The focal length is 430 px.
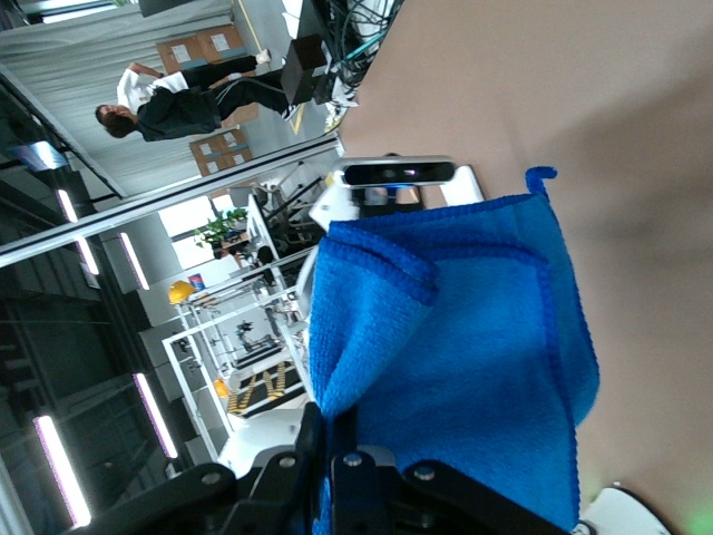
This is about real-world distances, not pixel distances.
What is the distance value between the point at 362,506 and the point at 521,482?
95 millimetres

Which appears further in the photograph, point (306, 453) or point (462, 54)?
point (462, 54)

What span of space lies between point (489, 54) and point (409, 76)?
238 millimetres

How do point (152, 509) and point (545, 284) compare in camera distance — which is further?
point (545, 284)

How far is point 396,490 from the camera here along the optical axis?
0.110 m

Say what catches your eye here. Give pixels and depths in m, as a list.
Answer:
- towel (468, 356): 0.164 m

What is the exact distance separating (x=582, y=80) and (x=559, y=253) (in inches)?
17.11

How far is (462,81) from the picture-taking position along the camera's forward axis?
27.45 inches

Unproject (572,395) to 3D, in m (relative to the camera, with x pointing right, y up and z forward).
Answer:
(0.086, -0.051, 0.173)

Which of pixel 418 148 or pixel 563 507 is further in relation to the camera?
pixel 418 148

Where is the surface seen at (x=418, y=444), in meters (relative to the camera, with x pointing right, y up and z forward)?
(0.022, -0.064, 0.157)

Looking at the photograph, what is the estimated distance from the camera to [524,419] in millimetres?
162

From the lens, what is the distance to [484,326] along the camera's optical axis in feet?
0.539

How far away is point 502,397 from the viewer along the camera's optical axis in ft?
0.539

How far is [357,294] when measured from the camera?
0.152 meters

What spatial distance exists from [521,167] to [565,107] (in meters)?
0.121

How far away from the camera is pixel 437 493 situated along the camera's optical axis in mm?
101

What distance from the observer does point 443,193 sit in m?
0.875
